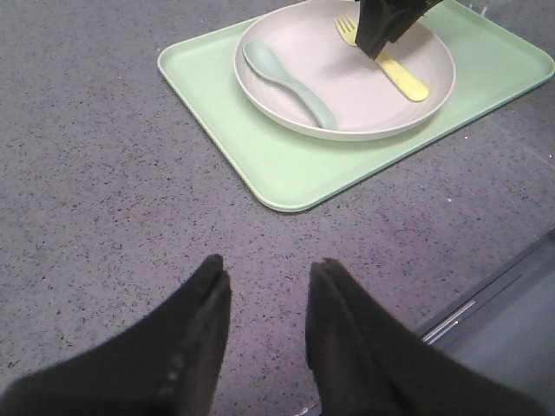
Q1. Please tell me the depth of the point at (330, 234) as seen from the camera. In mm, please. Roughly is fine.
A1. 341 millimeters

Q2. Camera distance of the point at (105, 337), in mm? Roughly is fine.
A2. 293 millimeters

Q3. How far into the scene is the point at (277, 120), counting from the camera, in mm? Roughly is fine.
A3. 385 millimeters

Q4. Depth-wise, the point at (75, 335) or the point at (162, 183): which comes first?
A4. The point at (75, 335)

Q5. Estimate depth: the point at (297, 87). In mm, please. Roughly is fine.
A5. 421 millimeters

